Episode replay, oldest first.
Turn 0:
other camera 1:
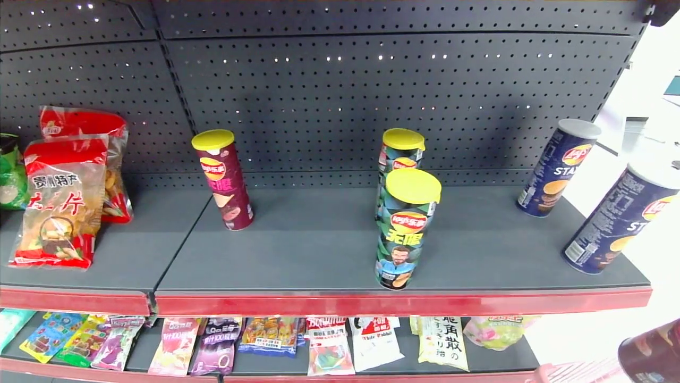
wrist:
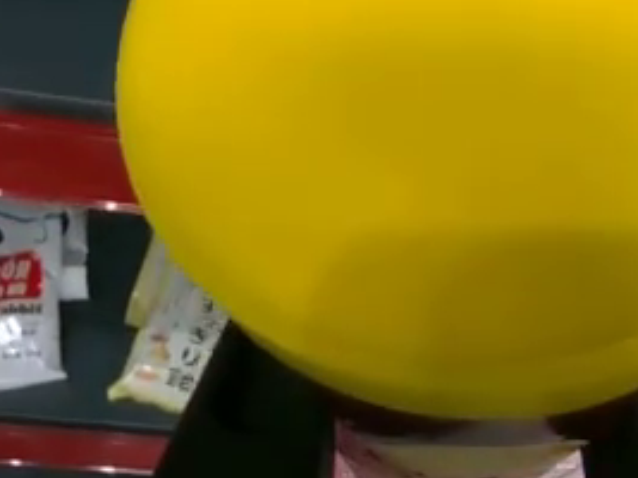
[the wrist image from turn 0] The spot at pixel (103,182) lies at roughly 36.5 cm from the camera.
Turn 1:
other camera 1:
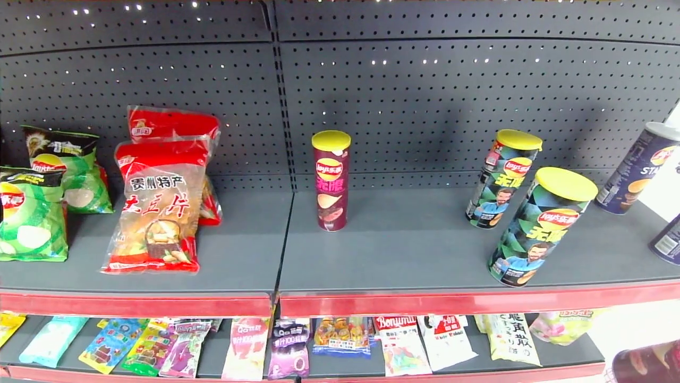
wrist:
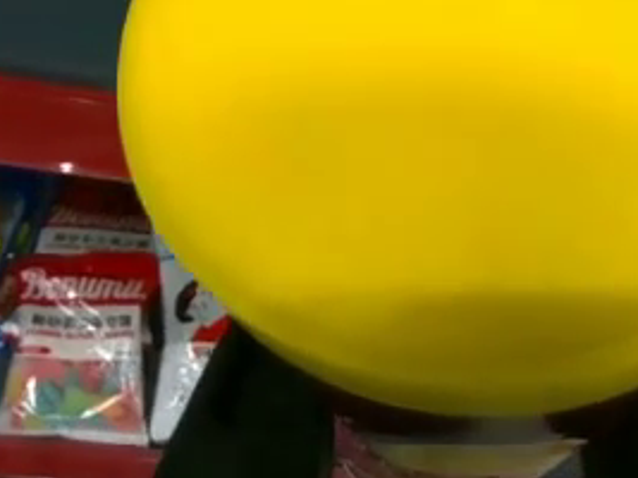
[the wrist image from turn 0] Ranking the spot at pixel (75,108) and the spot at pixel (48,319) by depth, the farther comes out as the spot at pixel (48,319).
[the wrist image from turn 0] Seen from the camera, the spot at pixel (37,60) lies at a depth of 36.1 cm.
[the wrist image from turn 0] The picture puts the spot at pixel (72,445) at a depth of 70.0 cm.
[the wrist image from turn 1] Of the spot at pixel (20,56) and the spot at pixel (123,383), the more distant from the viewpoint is the spot at pixel (123,383).
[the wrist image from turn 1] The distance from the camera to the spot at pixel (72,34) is 38.1 cm.
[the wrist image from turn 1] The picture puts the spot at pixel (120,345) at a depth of 70.4 cm.
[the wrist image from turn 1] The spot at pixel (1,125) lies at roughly 36.7 cm from the camera.
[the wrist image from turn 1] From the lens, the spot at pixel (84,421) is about 68.5 cm away.
